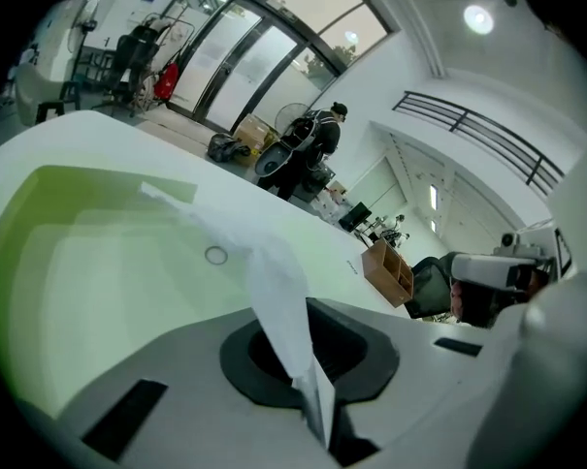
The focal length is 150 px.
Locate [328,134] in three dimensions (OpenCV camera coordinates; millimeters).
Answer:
(347, -1020, 1270)

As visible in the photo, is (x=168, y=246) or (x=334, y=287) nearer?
(x=168, y=246)

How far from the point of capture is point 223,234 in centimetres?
20.1

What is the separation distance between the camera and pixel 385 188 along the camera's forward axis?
14.060ft

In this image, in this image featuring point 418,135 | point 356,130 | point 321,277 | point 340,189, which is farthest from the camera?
point 340,189

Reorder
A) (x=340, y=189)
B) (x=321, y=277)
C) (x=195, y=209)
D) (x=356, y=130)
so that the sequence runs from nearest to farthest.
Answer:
(x=195, y=209), (x=321, y=277), (x=356, y=130), (x=340, y=189)

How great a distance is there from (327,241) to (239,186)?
0.290 metres

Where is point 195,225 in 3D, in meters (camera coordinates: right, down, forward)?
(-0.131, -0.011, 0.176)

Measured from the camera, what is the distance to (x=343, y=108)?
4.053 feet

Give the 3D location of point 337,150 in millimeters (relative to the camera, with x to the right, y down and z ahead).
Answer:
(986, -1921, 2955)

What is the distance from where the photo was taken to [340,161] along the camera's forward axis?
3.178 m

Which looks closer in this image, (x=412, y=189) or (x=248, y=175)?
(x=248, y=175)

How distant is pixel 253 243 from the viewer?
22.8cm

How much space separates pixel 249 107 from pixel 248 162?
1194 millimetres

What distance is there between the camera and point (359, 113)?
2368 mm

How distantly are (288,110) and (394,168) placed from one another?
3.607 meters

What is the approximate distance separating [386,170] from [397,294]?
461.4 cm

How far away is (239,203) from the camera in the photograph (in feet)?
0.897

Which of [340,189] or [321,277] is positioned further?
[340,189]

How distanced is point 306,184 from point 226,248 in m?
2.738

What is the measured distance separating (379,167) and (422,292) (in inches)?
160.35

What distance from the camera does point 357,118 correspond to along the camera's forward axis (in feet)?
8.042

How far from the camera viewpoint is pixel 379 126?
245.3 cm
